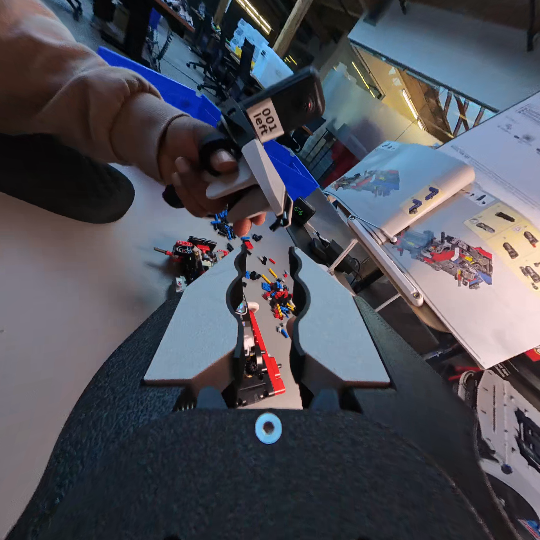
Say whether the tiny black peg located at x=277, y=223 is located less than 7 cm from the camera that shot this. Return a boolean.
False
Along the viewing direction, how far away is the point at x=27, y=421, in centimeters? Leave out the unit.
15.7
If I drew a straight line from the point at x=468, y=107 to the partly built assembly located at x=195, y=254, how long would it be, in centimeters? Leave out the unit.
529.7
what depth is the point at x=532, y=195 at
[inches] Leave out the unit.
14.9
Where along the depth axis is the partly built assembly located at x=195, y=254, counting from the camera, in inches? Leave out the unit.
12.3
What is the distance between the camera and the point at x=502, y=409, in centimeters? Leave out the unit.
35.7
